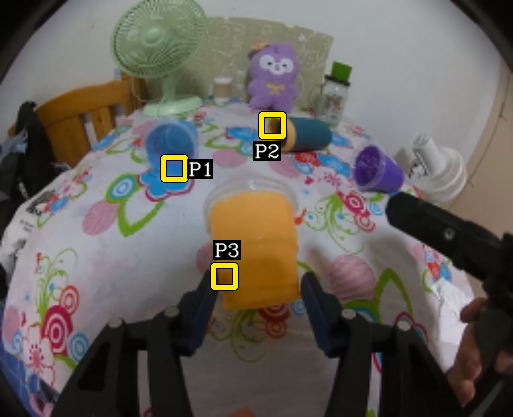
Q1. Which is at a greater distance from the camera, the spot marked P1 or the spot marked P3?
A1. The spot marked P1 is deeper.

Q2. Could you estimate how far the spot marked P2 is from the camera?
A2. It's roughly 12.4 inches from the lens.

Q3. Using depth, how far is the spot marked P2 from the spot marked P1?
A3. It comes to 7.3 inches.

